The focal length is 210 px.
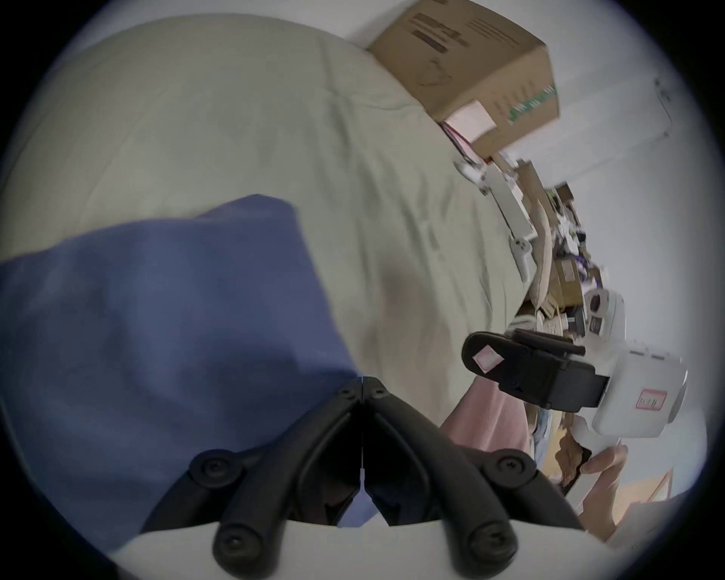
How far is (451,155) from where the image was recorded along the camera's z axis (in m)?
0.438

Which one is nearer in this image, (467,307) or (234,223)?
(234,223)

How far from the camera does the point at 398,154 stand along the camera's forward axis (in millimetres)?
268

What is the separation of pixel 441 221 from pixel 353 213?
0.510 feet

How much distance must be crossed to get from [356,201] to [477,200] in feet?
1.253

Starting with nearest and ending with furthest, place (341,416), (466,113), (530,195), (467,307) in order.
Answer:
(341,416) → (467,307) → (466,113) → (530,195)

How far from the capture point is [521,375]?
12.4cm

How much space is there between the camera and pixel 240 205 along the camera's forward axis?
0.124m

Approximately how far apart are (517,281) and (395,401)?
1.694ft

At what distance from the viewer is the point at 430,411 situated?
18.0cm

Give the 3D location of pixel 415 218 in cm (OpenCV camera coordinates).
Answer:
(6.2, -8.6, 23.8)

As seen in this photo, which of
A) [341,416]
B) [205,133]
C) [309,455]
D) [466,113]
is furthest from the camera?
[466,113]

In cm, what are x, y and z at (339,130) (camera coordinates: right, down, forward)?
(-2.8, -19.1, 20.7)

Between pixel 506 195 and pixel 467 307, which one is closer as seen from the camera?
pixel 467 307

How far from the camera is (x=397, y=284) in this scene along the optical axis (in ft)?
0.629

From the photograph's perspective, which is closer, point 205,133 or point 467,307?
point 205,133

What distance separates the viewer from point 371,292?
0.172 metres

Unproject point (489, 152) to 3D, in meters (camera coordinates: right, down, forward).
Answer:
(0.582, -0.634, 0.738)

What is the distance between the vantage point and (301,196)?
156 mm

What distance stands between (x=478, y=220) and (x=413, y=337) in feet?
1.087

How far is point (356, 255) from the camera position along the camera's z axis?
0.173m

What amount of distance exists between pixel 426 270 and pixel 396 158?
0.550 ft

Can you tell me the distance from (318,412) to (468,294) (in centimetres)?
25.2
